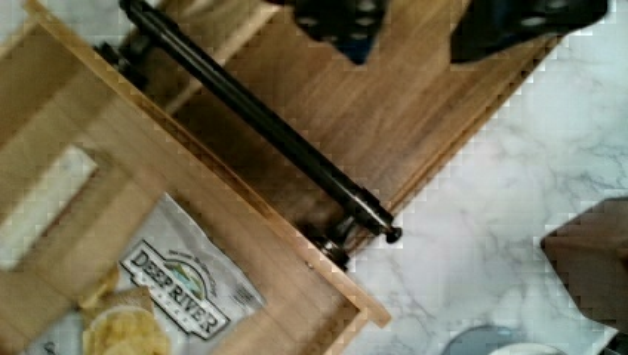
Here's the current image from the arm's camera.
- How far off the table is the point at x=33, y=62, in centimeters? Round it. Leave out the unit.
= 8
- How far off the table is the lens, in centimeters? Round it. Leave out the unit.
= 44
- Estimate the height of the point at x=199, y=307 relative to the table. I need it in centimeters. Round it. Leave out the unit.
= 6
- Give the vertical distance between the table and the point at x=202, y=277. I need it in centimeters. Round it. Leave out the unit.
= 6
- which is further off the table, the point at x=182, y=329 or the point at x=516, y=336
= point at x=182, y=329
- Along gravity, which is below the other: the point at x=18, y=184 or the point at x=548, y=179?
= point at x=548, y=179
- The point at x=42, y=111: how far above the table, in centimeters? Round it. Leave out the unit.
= 3
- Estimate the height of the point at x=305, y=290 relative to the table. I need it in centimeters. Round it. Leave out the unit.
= 3
